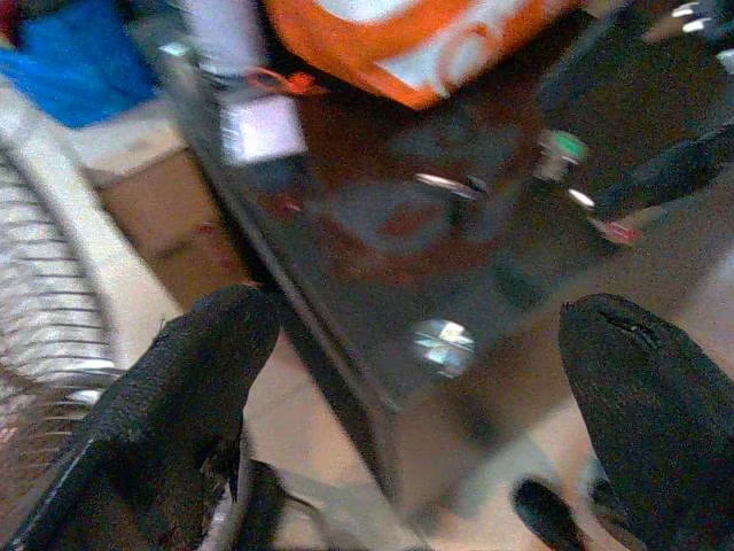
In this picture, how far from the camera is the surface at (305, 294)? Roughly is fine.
~13 in
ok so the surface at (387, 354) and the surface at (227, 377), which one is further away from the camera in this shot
The surface at (387, 354)
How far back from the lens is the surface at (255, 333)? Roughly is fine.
~4 in
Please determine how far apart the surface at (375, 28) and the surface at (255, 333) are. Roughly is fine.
~13 in
